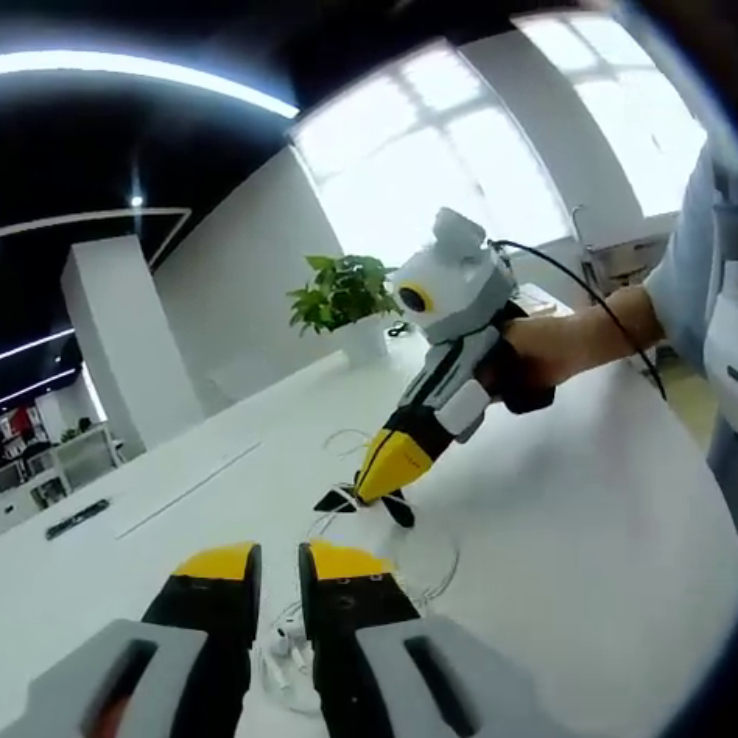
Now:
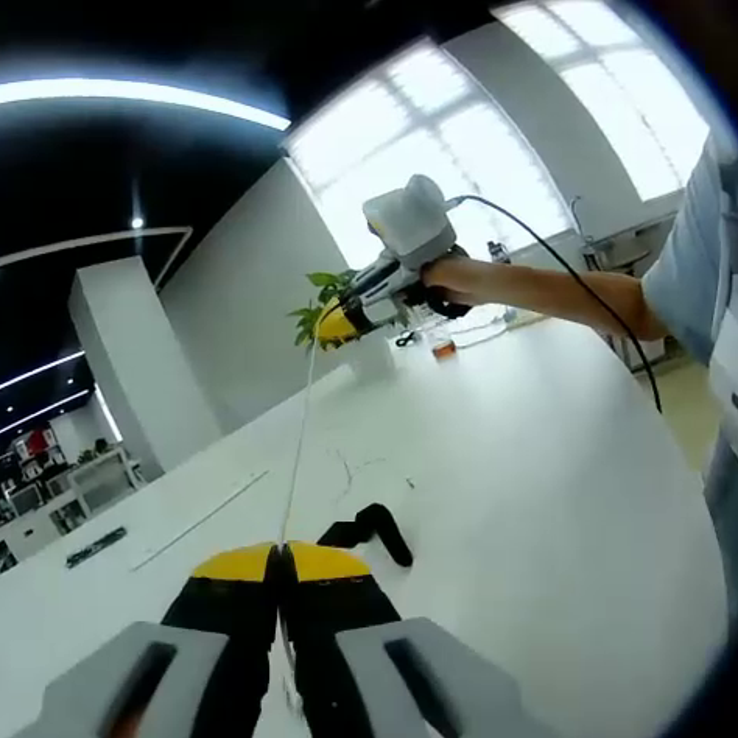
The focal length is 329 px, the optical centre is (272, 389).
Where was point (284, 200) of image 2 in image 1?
[286, 187]
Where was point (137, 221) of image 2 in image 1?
[137, 200]
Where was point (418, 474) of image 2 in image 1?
hidden
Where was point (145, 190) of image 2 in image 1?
[146, 169]
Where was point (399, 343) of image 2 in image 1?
[391, 333]
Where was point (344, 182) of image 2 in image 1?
[348, 174]
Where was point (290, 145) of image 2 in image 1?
[296, 133]
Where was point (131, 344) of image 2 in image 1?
[122, 323]
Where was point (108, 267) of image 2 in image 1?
[103, 244]
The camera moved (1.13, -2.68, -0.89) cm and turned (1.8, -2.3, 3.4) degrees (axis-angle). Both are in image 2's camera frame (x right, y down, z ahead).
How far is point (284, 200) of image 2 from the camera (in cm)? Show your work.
Same point in image 1: (286, 187)
Lens distortion: too large to triangulate
Depth: about 235.5 cm
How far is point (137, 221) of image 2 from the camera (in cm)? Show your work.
Same point in image 1: (137, 200)
Lens distortion: too large to triangulate
Depth: about 252.5 cm
